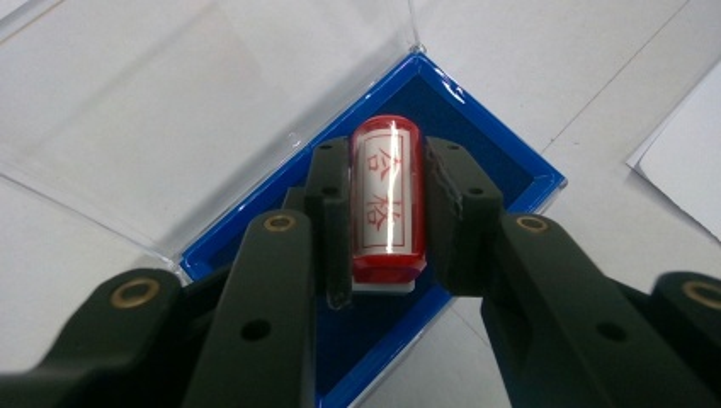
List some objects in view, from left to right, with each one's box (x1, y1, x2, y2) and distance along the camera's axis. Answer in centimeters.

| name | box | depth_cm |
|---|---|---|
| white paper | [355, 129, 413, 255] | 11.0 |
| white paper | [629, 63, 721, 238] | 16.1 |

